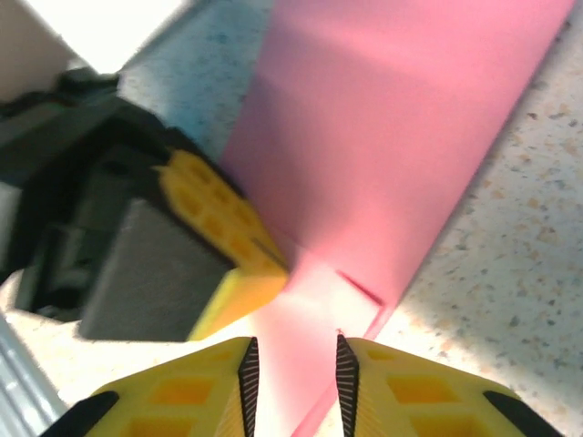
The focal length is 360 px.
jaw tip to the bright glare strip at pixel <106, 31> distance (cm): 9.0
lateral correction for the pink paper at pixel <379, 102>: right
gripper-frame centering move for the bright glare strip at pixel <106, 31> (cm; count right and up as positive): -4.3, 7.6
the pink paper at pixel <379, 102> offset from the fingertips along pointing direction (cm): 5.9
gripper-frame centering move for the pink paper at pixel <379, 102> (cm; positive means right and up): 2.8, 5.5
